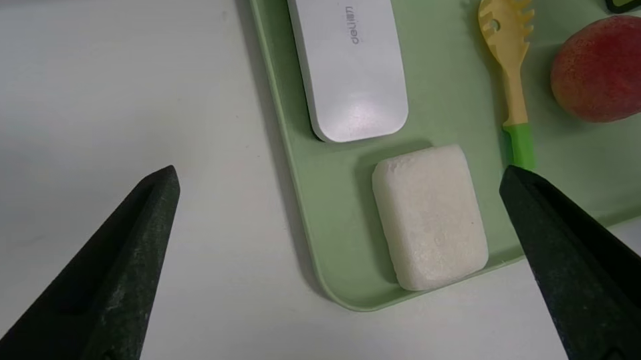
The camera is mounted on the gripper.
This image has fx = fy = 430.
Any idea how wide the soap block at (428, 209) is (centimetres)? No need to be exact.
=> Approx. 6 centimetres.
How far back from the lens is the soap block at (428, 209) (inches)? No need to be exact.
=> Approx. 11 inches.
